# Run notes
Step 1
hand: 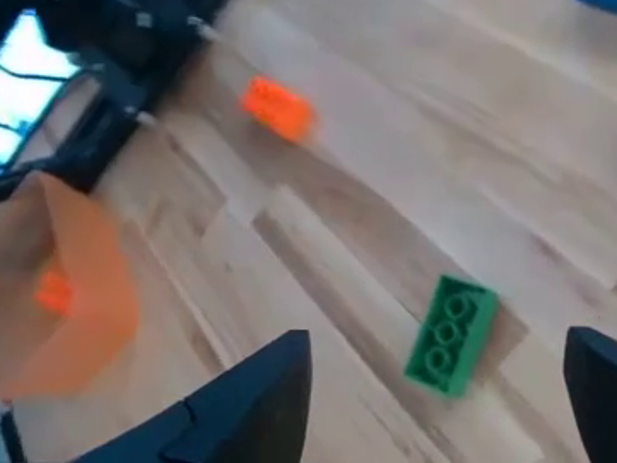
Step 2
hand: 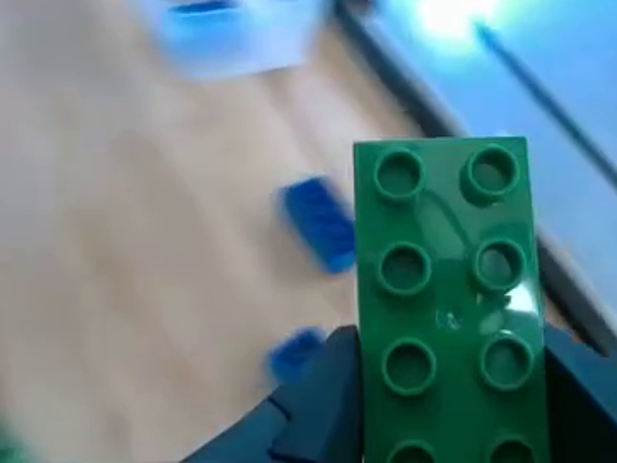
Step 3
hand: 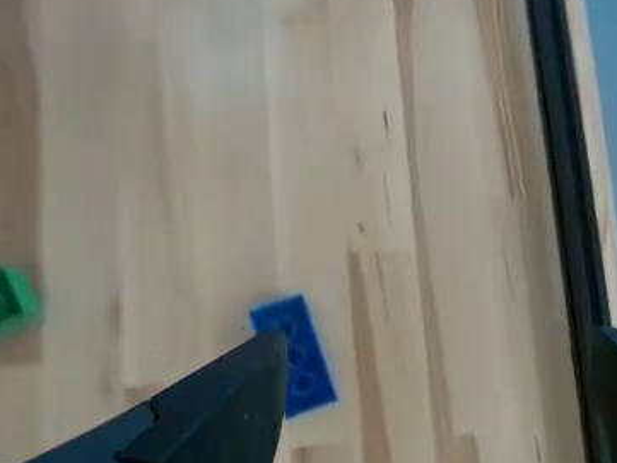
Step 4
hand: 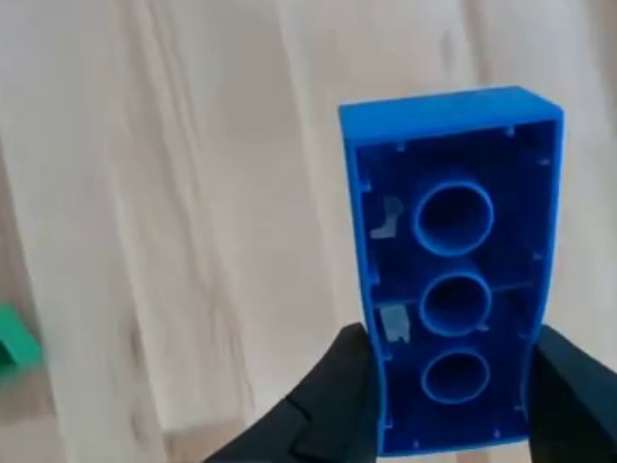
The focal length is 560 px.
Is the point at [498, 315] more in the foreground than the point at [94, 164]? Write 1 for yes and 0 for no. 1
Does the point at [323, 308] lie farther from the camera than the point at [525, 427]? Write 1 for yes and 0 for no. 1
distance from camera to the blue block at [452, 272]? 8.6 centimeters
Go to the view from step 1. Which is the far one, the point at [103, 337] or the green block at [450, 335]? the point at [103, 337]
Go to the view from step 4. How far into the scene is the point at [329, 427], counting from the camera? 6.6 centimeters
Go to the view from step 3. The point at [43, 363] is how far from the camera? 33.5 centimeters
